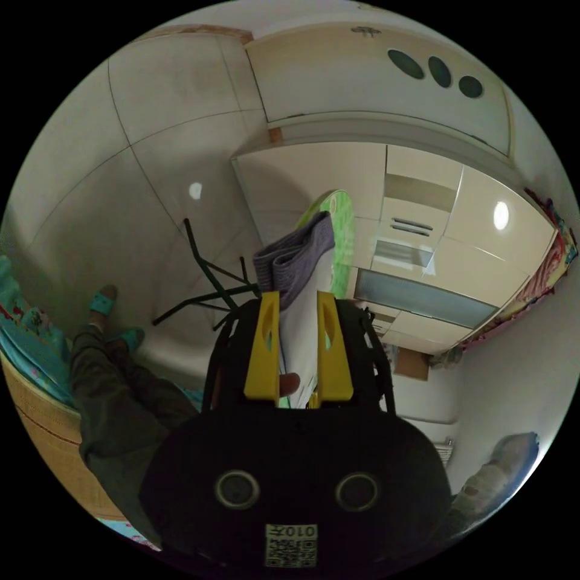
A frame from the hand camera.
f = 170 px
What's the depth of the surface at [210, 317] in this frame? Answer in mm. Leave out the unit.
1183

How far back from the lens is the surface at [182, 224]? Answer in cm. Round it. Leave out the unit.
80

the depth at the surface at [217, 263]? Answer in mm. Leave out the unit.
1140

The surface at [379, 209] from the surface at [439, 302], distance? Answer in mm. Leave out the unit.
1059

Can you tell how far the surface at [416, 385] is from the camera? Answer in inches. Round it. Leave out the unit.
82

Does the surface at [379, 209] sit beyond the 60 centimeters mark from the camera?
Yes

